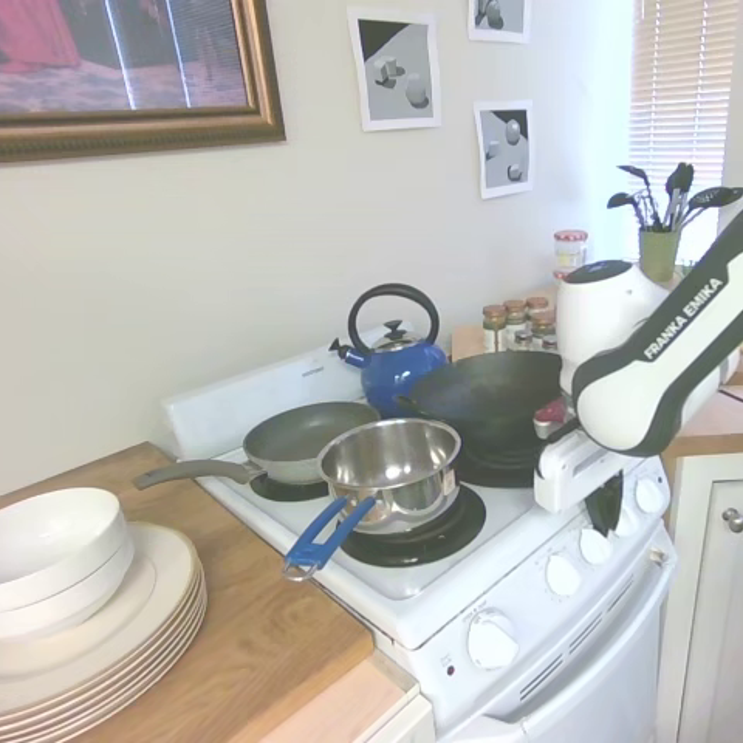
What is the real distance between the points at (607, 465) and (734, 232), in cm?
34.9
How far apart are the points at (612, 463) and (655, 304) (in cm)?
21.4
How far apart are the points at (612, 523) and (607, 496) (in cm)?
5.1
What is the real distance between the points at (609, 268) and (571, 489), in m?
0.241
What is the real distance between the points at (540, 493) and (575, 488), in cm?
3.8
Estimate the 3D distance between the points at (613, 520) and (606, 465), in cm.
10.4
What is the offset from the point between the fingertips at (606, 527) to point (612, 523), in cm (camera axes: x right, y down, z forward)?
0.4, -0.7, -1.3
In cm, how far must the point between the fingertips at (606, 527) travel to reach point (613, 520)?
1.9
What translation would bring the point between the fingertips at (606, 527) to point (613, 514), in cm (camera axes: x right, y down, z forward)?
0.5, -2.0, -1.9
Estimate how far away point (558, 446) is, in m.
0.649
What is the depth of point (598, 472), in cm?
68.7
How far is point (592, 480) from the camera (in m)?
0.683
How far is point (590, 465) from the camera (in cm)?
67.3
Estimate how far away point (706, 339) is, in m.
0.440
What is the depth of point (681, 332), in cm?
44.9
